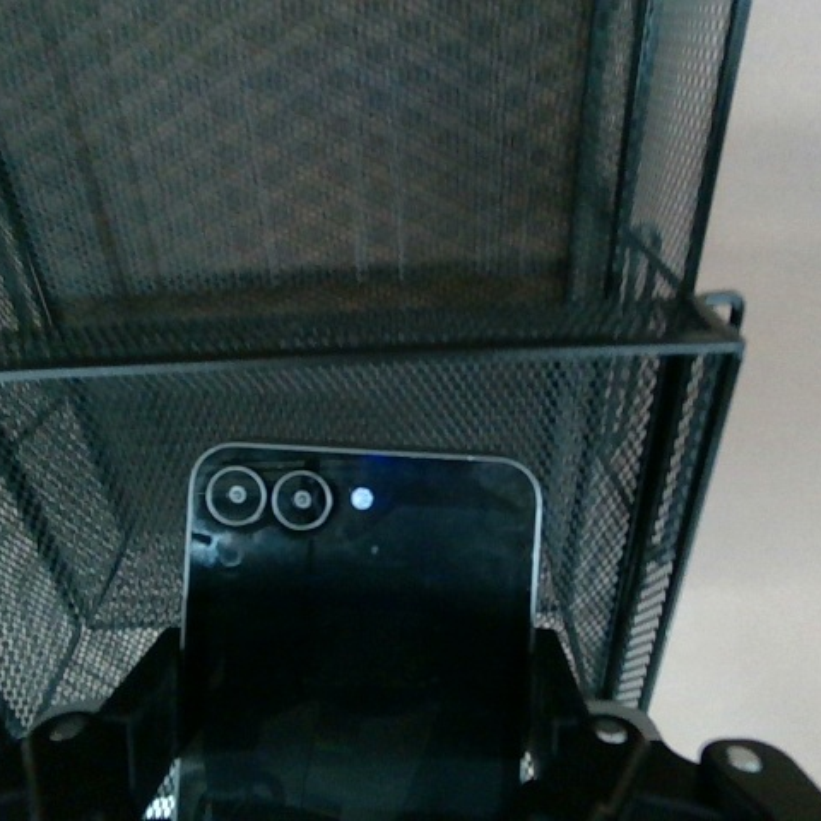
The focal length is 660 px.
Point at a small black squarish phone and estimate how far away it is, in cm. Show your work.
Location: (360, 585)
Edge pixels: (183, 630), (530, 643)
Span in pixels = √((530 - 183)² + (643 - 630)²) = 347 px
Physical span ≈ 7.5 cm
Distance = focal length × physical span / span in pixels = 660 × 7.5 / 347 = 14.3 cm
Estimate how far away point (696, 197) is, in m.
0.165
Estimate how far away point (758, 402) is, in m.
0.342
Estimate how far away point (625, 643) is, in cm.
23.5
